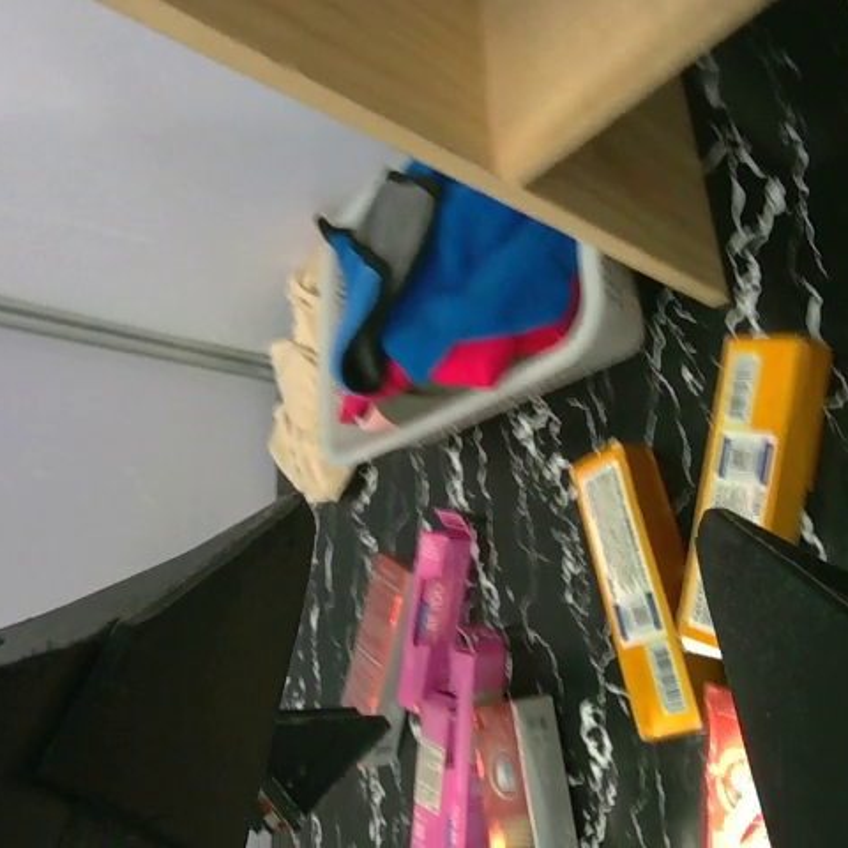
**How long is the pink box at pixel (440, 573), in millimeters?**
Roughly 164 mm.

